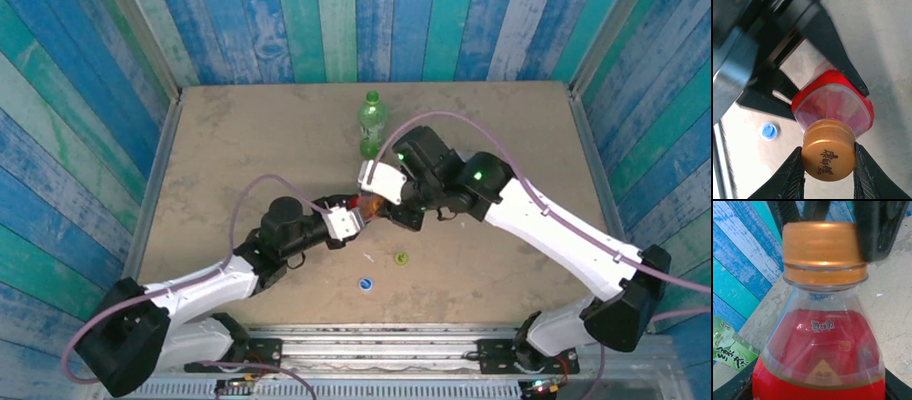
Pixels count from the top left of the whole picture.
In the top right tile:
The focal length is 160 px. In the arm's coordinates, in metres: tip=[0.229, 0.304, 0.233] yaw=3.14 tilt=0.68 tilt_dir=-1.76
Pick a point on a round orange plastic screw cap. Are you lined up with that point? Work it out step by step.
Round orange plastic screw cap: pixel (829, 155)
Where the gripper would land if lowered vertically: (829, 153)
Offset right in the image ≈ -0.002 m
Offset up in the image ≈ 0.001 m
Image right, in the arm's axes = (cos(yaw), sin(yaw)) = (cos(3.14), sin(3.14)) = (-1.000, 0.002)
Image up, in the arm's axes = (-sin(yaw), cos(yaw)) = (-0.002, -1.000)
Move = offset right · image right + offset up · image up = -0.002 · (-1.000, 0.002) + 0.001 · (-0.002, -1.000) = (0.002, -0.001) m
Target = tip + move = (0.229, 0.304) + (0.002, -0.001) = (0.231, 0.303) m
Length of the move = √(0.002² + (-0.001)²) = 0.002 m
Lined up (within 0.02 m)? 0.002 < 0.02, so yes
